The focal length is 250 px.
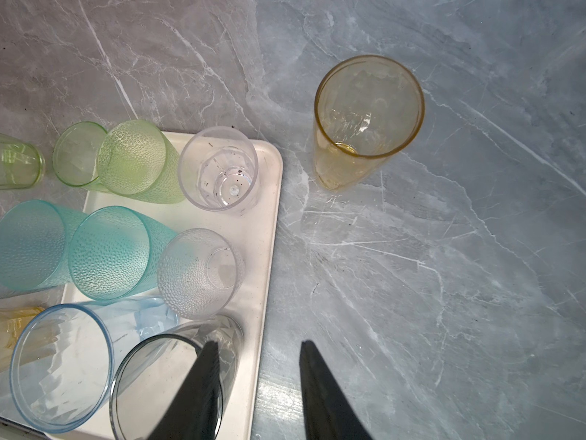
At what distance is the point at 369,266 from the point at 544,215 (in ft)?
0.704

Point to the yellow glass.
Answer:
(365, 114)

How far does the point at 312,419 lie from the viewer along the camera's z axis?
0.081 metres

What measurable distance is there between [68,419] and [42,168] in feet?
1.115

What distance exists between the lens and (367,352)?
308mm

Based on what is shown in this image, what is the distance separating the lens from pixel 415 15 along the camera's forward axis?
373 millimetres

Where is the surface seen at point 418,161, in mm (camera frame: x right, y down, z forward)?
(160, -72, 342)

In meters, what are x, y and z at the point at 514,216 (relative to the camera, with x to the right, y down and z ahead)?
(0.264, -0.004, 0.334)

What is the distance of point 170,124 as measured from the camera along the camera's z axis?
0.345 metres

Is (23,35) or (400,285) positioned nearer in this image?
(400,285)

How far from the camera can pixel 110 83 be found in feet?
1.156

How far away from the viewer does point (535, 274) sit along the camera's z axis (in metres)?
0.325

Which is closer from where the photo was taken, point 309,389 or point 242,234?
point 309,389

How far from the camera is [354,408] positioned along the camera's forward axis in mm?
299

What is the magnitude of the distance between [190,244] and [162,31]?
1.172 ft

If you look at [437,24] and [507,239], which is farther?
[437,24]

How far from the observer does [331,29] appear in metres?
0.369

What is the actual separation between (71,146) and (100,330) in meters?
0.210
